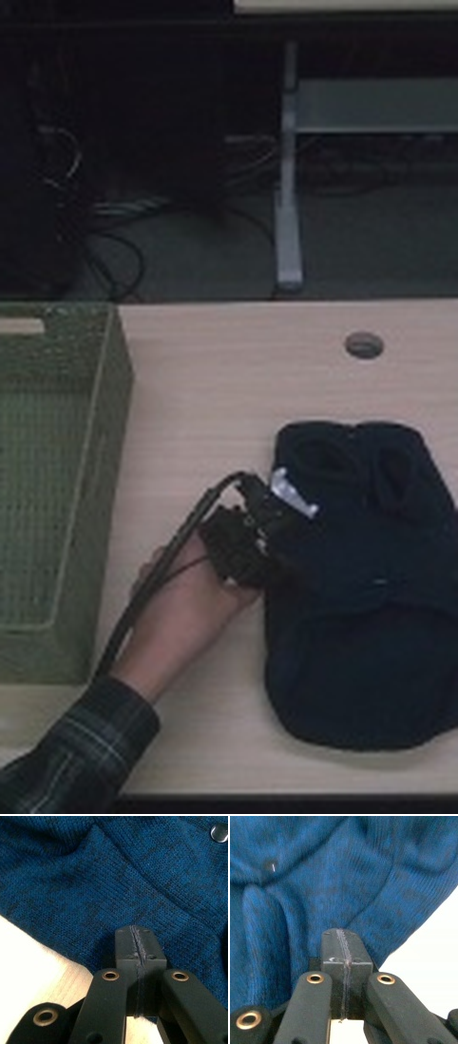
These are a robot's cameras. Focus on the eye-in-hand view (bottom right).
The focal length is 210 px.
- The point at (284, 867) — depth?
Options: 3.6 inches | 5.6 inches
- 5.6 inches
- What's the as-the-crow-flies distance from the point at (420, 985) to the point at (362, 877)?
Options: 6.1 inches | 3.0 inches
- 3.0 inches
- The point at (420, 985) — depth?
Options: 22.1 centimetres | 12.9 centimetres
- 12.9 centimetres
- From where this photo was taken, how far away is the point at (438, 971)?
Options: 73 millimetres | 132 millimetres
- 132 millimetres
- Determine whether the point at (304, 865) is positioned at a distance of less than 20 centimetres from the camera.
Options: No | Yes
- Yes
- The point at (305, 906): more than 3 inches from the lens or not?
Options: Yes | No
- Yes
